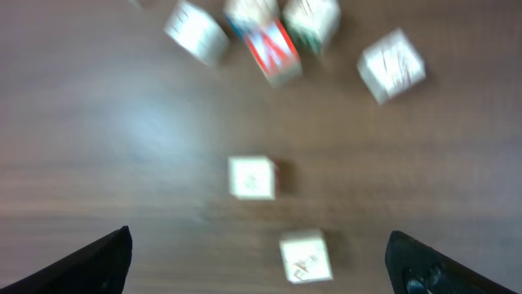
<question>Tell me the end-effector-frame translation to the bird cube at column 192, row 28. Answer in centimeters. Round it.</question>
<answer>left: 5 cm; up: 7 cm; forward: 16 cm</answer>
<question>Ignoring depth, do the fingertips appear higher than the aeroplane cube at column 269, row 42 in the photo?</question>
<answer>no</answer>
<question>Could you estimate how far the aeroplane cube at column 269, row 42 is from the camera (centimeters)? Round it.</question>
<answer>20 cm</answer>
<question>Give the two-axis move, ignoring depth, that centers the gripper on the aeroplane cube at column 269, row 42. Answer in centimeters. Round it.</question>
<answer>right: 1 cm; up: 6 cm</answer>
